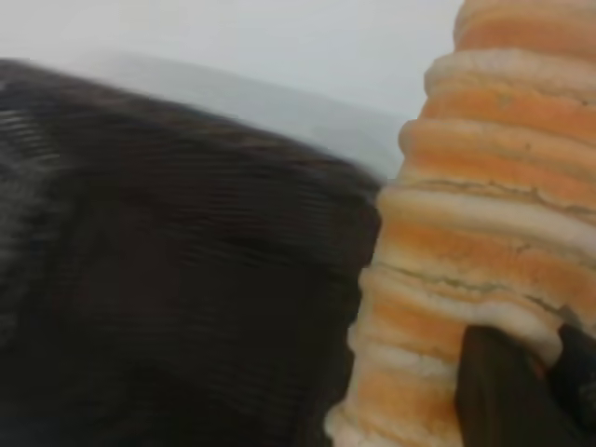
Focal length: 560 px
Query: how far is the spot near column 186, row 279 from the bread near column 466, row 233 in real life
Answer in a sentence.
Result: They're about 24.1 cm apart.
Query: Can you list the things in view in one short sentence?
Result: I can see a ridged orange-and-cream item that looks like bread, a dark fabric-like object, a pale surface and dark gripper tips.
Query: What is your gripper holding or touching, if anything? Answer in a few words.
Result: A ridged, bread-like item.
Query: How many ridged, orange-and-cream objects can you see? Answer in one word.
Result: One
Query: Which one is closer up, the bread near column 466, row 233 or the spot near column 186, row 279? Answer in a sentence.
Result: The bread is nearer the lens.
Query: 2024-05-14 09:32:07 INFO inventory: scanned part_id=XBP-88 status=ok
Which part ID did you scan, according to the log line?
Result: The part ID in the log line is XBP-88.
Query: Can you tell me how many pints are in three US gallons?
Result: There are 24 US pints in three US gallons.
